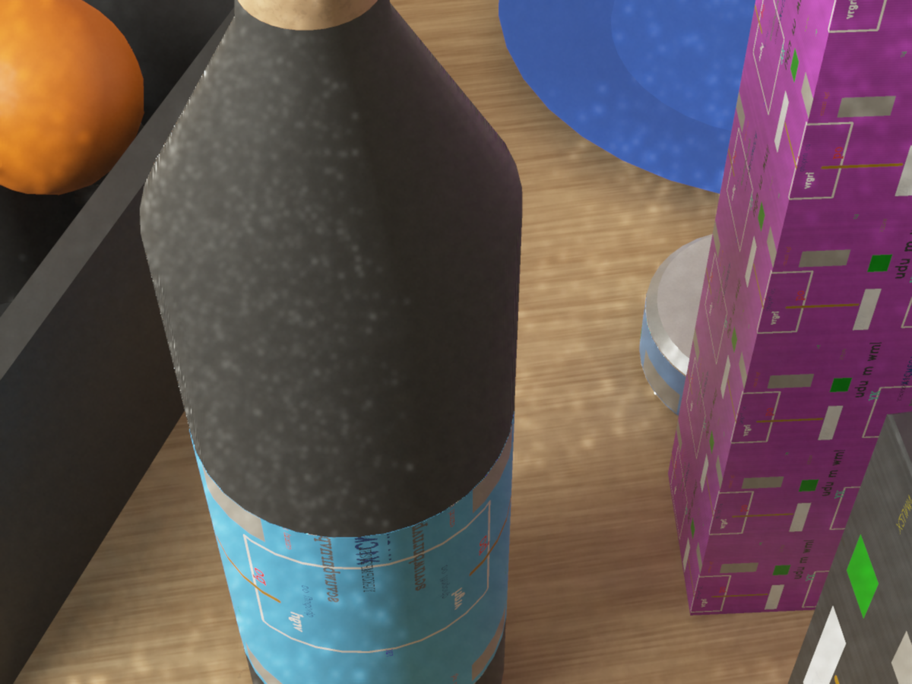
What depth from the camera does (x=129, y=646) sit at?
1.774 ft

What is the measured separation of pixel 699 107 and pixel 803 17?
34.7 cm

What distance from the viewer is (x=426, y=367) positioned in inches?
13.47

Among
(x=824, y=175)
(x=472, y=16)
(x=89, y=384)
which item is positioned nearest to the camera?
(x=824, y=175)

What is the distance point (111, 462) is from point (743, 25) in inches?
14.71

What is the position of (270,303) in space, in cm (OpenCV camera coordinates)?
(-3.9, -0.8, 32.4)

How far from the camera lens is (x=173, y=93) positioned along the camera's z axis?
1.773ft

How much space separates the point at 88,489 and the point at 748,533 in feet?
0.751

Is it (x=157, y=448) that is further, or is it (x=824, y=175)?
(x=157, y=448)

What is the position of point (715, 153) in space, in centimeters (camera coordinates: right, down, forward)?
(11.3, -8.2, 67.3)

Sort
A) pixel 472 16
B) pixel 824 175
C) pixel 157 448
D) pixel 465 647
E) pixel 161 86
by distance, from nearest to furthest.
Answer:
pixel 824 175 → pixel 465 647 → pixel 157 448 → pixel 161 86 → pixel 472 16

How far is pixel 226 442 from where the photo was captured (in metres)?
0.372

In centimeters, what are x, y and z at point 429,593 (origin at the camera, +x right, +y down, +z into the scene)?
(-0.7, 6.9, 42.1)

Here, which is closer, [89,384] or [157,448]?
[89,384]

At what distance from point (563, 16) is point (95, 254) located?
0.314 meters

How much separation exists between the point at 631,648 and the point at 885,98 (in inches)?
9.87

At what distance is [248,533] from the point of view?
0.403 m

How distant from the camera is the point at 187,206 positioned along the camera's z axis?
0.328m

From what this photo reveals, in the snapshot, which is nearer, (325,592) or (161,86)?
(325,592)

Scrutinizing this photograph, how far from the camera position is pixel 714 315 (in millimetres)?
478

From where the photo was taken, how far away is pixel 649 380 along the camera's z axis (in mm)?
603

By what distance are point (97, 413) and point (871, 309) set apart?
10.46 inches

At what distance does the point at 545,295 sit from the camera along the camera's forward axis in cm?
63.9
